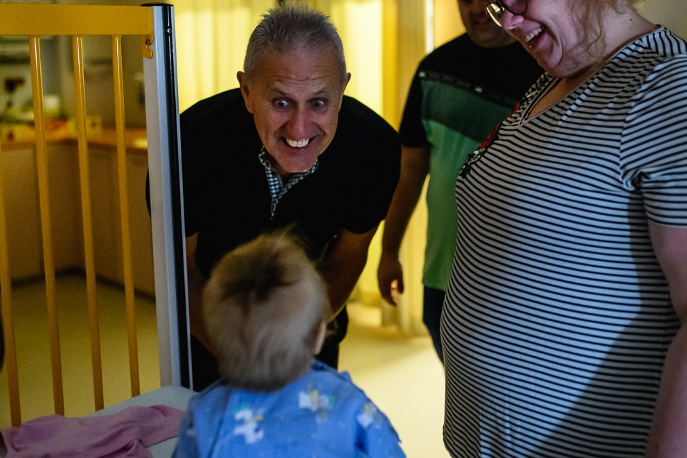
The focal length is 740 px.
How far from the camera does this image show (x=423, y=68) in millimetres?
2150

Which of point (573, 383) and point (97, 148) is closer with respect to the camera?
point (573, 383)

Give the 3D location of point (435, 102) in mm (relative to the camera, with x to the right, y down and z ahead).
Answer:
(260, -359, 2084)

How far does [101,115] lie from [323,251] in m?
4.09

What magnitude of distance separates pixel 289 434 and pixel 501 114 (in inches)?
52.6

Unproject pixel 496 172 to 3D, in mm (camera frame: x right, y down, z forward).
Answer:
(217, -80, 1037)

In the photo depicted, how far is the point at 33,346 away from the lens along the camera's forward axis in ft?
12.3

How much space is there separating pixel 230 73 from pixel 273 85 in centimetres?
297

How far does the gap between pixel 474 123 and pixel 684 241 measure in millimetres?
1286

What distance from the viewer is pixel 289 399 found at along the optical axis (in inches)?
37.1

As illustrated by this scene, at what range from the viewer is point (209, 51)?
4370 mm

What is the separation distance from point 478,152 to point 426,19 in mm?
2476

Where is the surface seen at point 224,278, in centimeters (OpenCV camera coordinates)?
(-15, 6, 95)

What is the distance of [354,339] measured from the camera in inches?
147

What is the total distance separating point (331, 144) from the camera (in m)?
1.58

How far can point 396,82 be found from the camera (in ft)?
11.7

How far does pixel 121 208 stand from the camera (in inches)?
60.7

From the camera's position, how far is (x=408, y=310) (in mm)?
3724

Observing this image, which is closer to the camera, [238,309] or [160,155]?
[238,309]

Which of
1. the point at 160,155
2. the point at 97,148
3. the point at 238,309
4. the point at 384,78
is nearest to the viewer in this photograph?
the point at 238,309

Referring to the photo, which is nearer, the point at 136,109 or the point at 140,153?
the point at 140,153

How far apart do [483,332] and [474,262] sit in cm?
10

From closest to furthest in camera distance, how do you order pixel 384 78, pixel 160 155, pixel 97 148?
pixel 160 155 → pixel 384 78 → pixel 97 148
